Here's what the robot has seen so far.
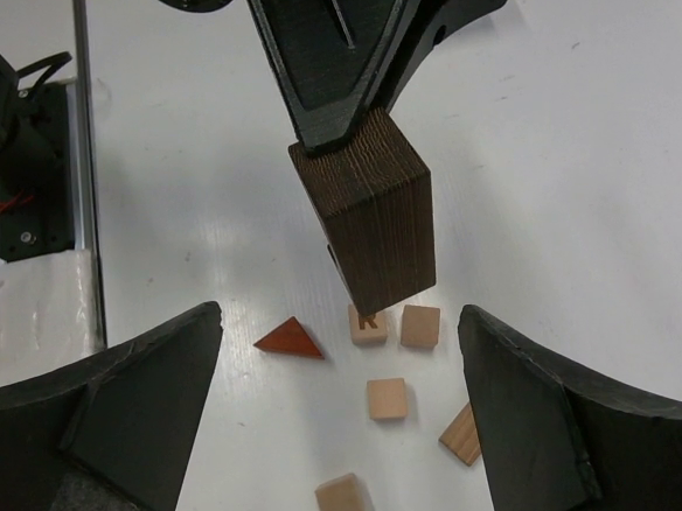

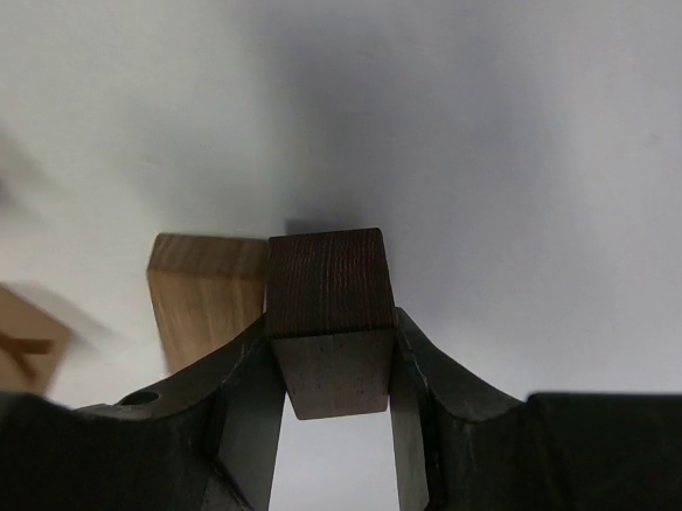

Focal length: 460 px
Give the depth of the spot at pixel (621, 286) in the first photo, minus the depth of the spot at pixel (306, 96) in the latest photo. 0.303 meters.
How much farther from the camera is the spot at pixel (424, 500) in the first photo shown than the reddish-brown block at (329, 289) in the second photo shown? 0.252 meters.
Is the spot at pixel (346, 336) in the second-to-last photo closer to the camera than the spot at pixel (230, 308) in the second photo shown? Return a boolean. False
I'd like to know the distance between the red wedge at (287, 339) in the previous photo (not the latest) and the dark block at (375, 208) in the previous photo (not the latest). About 0.286 meters.
